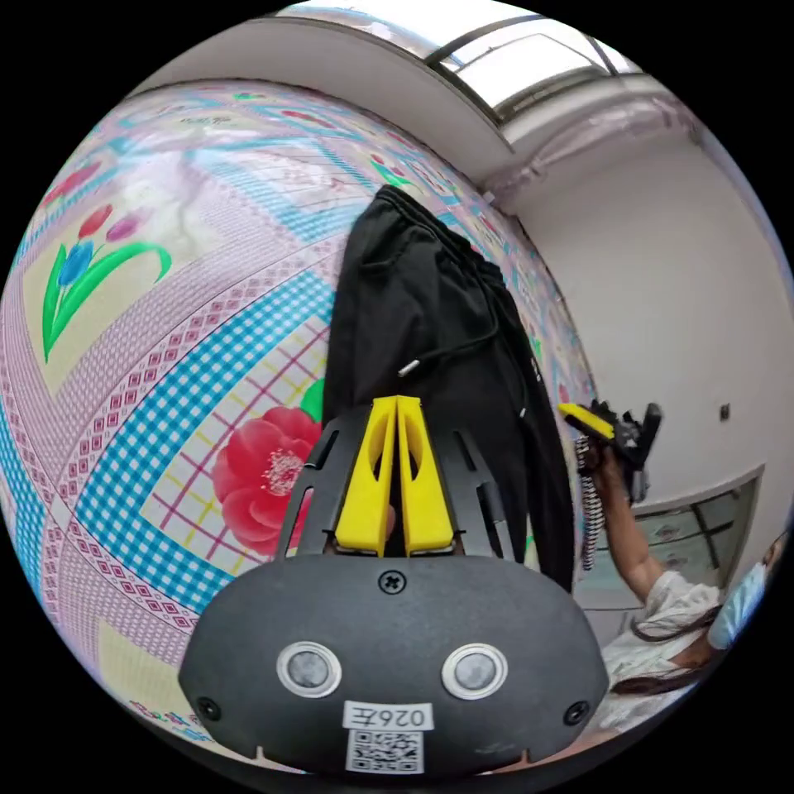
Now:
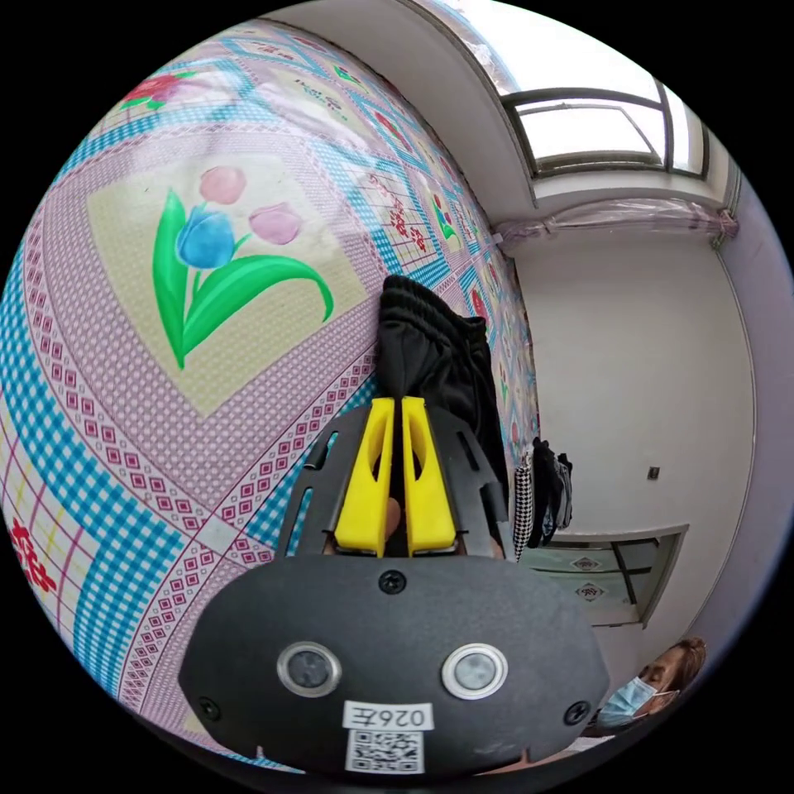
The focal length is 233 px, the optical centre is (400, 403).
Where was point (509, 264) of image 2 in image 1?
[513, 221]
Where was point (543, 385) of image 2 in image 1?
[586, 340]
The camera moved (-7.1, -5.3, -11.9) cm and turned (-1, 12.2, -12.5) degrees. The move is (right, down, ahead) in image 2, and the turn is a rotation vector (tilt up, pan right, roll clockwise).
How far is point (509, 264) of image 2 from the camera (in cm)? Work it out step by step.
In image 1: (513, 221)
Lens distortion: too large to triangulate
Depth ≈ 156.5 cm
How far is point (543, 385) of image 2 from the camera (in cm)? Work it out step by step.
In image 1: (586, 340)
Lens distortion: too large to triangulate
Depth ≈ 155.0 cm
